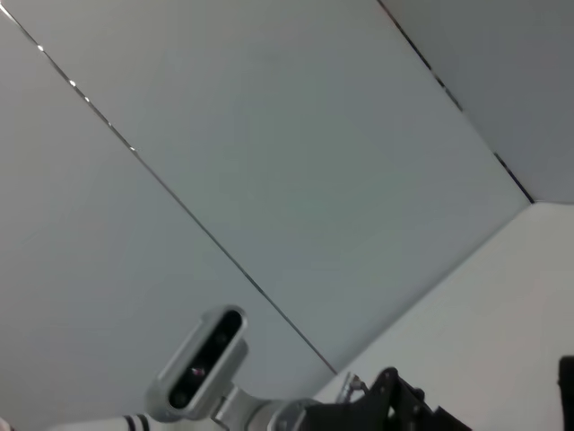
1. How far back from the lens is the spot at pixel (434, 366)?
67.5 cm
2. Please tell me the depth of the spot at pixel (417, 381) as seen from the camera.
67.4 cm
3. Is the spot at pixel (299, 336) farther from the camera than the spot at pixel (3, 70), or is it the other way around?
the spot at pixel (299, 336)
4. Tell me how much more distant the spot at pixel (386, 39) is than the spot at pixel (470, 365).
17.8 cm
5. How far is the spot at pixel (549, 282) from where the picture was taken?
65.7 cm
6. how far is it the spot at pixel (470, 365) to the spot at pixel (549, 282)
14.1 cm
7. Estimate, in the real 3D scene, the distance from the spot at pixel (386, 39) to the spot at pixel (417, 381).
48.4 cm
